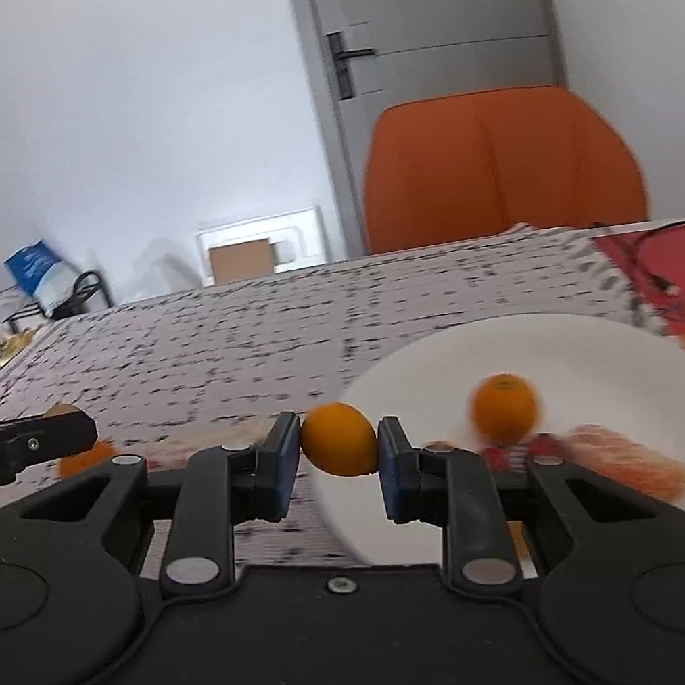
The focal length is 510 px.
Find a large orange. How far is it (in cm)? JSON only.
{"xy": [502, 403], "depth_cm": 23.8}
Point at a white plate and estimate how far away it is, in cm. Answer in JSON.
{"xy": [615, 376], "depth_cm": 25.0}
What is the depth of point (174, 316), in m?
0.528
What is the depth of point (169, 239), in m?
1.830
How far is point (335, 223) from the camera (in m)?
1.772
